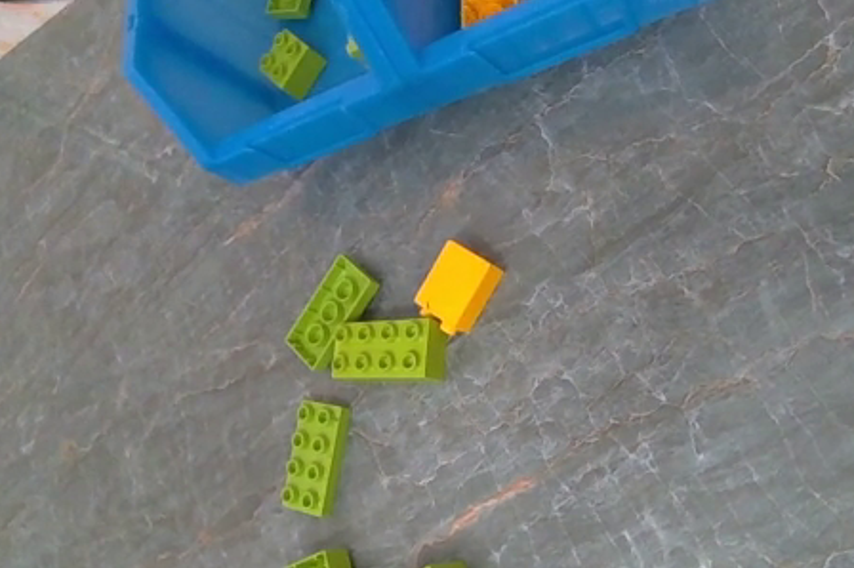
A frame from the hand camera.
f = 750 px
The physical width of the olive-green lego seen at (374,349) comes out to 32 mm.
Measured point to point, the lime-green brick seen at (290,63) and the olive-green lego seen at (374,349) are 207 mm apart.
